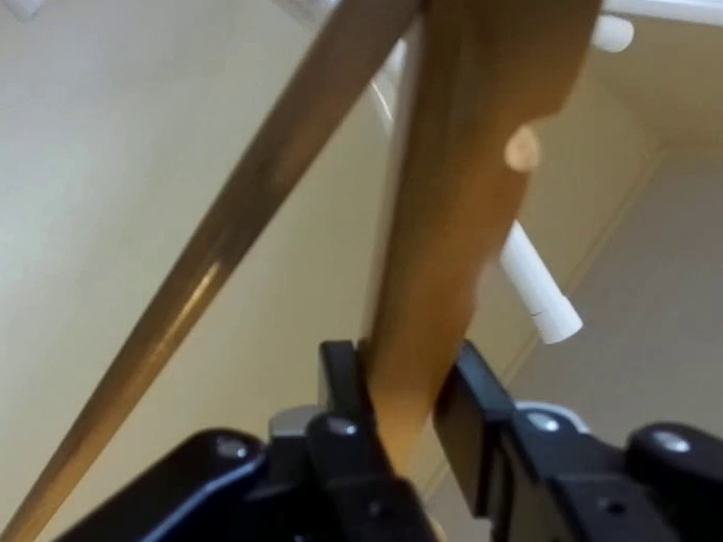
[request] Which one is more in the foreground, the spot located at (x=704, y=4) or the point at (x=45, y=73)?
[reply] the spot located at (x=704, y=4)
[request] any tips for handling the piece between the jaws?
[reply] keep a firm grip, move slowly
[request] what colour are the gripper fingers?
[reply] The gripper fingers are black.
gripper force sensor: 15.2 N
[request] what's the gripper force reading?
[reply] The gripper force sensor reads 15.2 N.
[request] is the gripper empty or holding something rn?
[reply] holding something
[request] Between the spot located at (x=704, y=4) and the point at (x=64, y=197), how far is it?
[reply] about 1.29 metres
